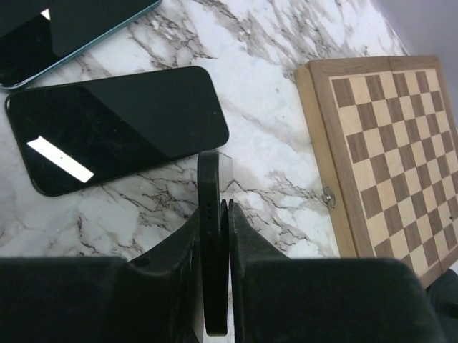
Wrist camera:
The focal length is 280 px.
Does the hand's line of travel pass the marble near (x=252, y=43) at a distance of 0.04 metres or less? yes
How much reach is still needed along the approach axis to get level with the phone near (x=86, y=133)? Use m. 0.063 metres
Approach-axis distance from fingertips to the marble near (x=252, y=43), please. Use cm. 19.8 centimetres
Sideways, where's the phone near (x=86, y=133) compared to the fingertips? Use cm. left: 9.2 centimetres
